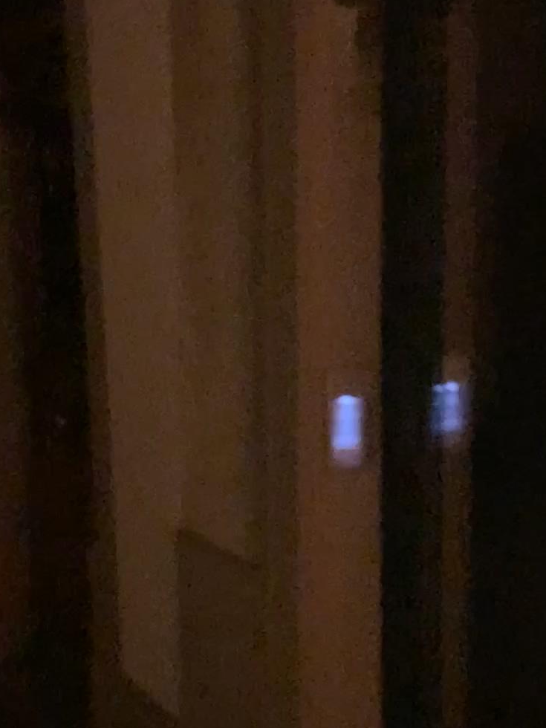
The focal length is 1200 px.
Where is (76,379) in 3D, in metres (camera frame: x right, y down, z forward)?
(-0.62, 0.05, 3.76)

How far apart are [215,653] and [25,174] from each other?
1.80 metres

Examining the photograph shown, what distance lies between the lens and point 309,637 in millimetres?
2272

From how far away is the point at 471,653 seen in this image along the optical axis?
2.14 metres

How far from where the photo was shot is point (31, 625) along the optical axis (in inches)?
158

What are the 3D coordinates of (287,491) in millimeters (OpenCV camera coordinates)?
(27, 239, 2247)

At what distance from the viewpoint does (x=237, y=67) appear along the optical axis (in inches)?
90.5

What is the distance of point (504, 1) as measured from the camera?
1925 mm

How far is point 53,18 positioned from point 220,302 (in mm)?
1319

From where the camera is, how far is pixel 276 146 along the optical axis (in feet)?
7.12

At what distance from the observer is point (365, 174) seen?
2190 millimetres

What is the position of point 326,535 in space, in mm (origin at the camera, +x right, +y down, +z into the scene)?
(100, 323, 2255)

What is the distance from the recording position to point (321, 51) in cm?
211

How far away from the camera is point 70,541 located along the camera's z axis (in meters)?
3.82
